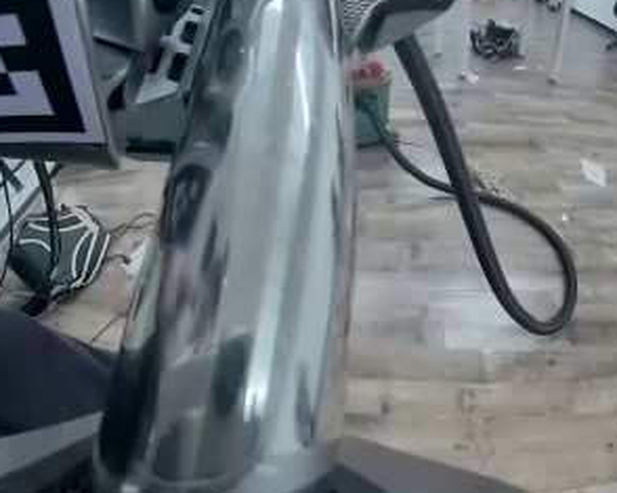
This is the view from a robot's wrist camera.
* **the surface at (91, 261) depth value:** 1090 millimetres.
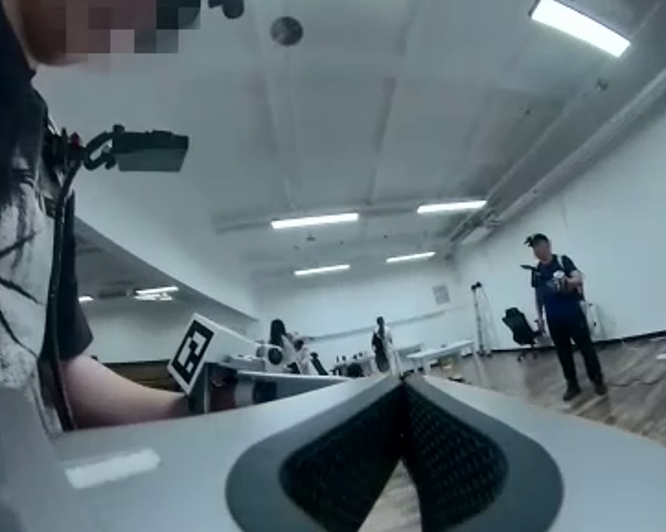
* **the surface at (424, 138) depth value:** 3635 millimetres.
